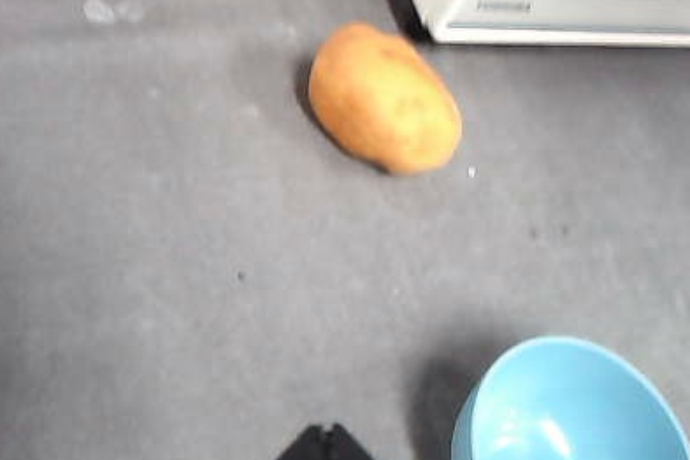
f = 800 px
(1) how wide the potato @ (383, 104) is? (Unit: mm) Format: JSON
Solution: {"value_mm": 64}
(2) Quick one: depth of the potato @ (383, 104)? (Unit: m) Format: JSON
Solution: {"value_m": 0.42}
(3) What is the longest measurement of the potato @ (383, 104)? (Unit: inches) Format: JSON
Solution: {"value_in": 4}
